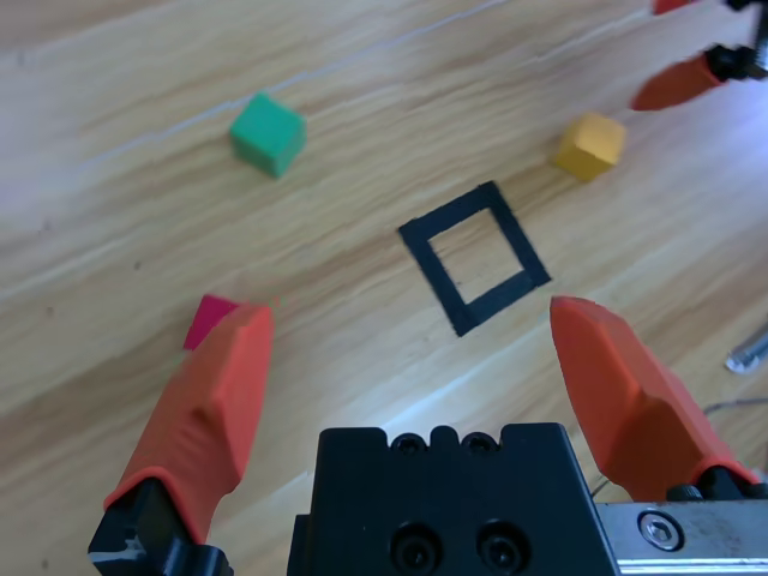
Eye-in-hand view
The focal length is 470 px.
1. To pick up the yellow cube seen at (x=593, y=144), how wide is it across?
My estimate is 0.051m.
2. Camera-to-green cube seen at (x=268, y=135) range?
The green cube seen at (x=268, y=135) sits about 0.343m away.
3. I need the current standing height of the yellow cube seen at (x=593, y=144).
It's 0.038m tall.
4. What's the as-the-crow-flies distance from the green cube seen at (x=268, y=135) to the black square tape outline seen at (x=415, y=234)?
Roughly 0.139m in a straight line.
